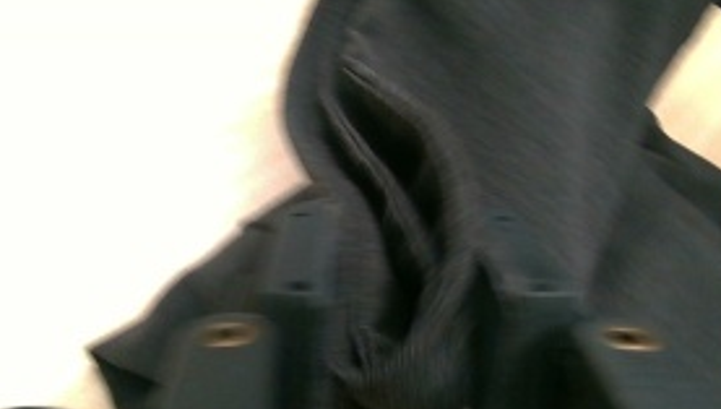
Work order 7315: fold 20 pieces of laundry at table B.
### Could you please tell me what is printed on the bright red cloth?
The cloth is actually dark grey or black rather than bright red, and no print is visible on it.

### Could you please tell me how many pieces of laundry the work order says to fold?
The work order says to fold 20 pieces of laundry.

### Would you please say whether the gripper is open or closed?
The gripper looks open, with its two fingers apart on either side of the folds.

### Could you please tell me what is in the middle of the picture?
It is a piece of dark fabric, bunched up into folds.

### Estimate how far from the lens the point at (524, 105) is.
16.7 cm

